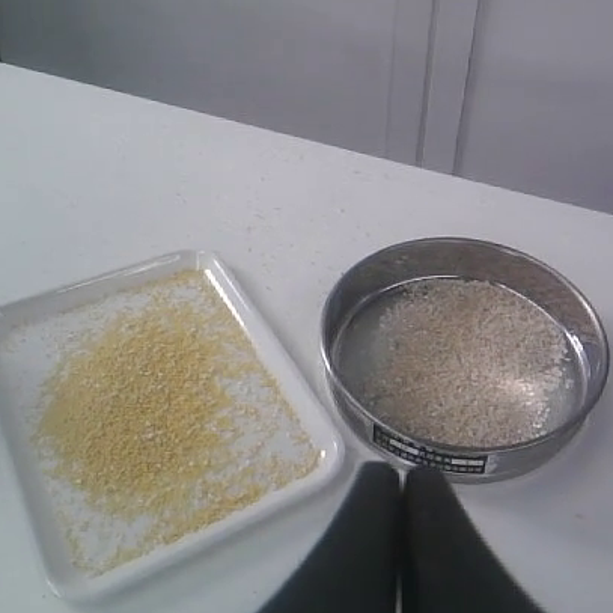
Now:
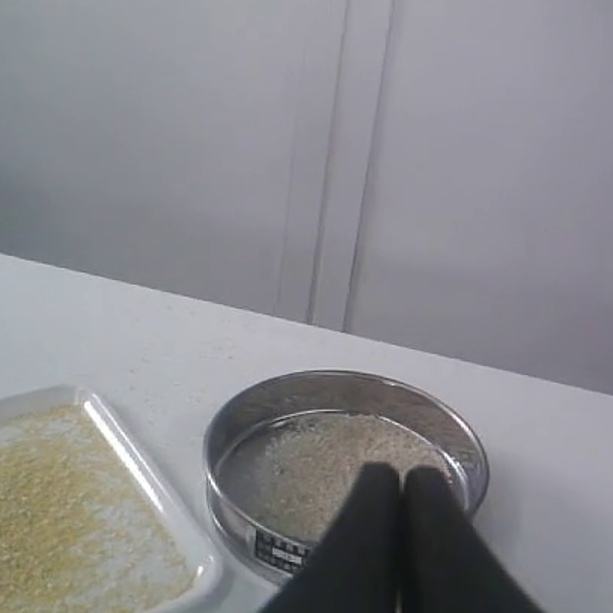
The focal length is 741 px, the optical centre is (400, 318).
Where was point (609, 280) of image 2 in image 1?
out of view
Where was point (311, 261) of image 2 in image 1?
[422, 72]
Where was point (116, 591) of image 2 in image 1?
[250, 469]
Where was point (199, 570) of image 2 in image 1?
[322, 452]
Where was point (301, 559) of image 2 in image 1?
[418, 451]
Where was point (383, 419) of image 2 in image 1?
[498, 286]
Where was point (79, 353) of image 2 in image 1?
[194, 209]
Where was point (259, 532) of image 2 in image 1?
[375, 424]
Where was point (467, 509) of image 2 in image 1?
[585, 399]
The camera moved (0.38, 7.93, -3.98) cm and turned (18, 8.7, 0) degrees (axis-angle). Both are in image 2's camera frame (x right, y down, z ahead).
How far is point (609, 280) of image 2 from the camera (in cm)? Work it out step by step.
Match in image 1: out of view, so can't triangulate
Depth by eye ≈ 102.4 cm
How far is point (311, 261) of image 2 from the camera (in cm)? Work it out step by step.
Match in image 1: (422, 72)
Lens distortion: small
Without the rotation = (422, 72) rotated by (-18, -8.7, 0) degrees = (310, 313)
Parallax in y = 313 − 261 = 52 px
Pixels from centre = 313 − 318 = -5 px
Depth = (focal length × move down − pixels from centre × move ahead) ÷ parallax = (741 × 7.93 − (-5) × (-3.98)) ÷ 52 = (5876.13 − 19.9) ÷ 52 = 5856.23 ÷ 52 = 112.6 cm
